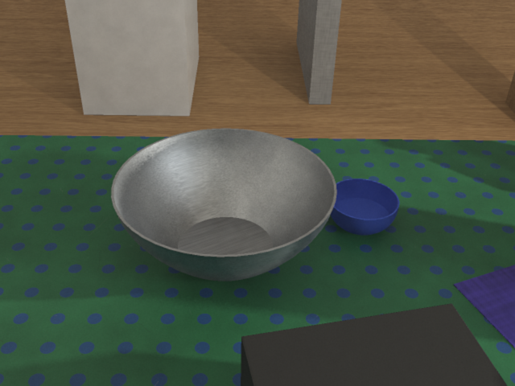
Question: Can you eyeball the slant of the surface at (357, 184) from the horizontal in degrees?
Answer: Around 85°

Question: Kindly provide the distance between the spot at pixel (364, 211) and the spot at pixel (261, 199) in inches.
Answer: Around 3.2 inches

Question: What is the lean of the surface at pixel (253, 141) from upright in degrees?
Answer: Around 18°

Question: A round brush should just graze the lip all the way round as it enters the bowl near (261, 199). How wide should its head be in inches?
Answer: Around 5.6 inches

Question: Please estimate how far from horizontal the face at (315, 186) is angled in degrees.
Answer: Around 62°

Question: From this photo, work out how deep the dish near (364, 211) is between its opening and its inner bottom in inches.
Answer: Around 0.6 inches

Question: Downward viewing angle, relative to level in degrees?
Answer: Around 35°

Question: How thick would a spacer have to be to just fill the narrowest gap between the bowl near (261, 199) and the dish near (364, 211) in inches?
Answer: Around 1.0 inches

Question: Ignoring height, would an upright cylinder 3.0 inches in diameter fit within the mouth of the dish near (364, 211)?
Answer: No

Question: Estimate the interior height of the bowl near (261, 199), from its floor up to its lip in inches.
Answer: Around 2.1 inches

